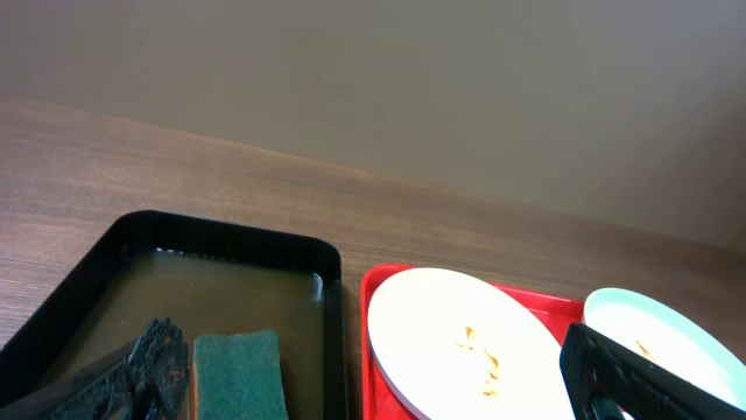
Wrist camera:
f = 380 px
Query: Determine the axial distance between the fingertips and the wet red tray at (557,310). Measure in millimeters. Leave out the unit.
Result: 263
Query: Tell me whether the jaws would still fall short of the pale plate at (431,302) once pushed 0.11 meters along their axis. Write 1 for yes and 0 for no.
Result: 1
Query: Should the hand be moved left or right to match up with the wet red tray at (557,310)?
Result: right
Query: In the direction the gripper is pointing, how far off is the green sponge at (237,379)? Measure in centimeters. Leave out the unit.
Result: 8.8
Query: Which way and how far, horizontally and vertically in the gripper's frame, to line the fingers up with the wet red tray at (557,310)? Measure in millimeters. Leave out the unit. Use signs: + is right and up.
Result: 211, -217
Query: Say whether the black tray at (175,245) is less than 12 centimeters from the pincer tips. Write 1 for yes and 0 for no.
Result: 0
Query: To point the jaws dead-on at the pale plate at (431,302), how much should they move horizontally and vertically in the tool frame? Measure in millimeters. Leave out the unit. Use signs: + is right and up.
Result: 59, -173
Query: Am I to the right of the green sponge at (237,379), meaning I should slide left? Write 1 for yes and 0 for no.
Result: 1
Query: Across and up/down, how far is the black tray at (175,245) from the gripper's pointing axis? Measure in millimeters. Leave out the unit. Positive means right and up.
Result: -176, -104
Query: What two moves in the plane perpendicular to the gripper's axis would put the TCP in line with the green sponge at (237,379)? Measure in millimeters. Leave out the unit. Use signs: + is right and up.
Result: -81, -119
